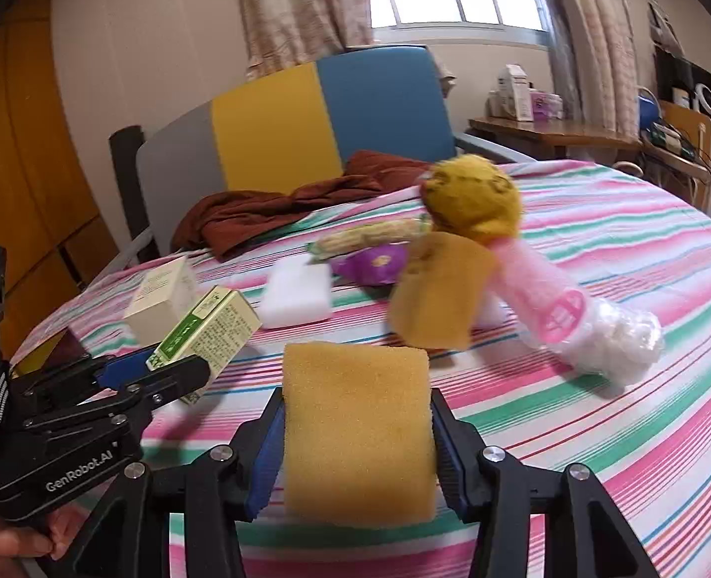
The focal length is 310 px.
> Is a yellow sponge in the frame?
Yes.
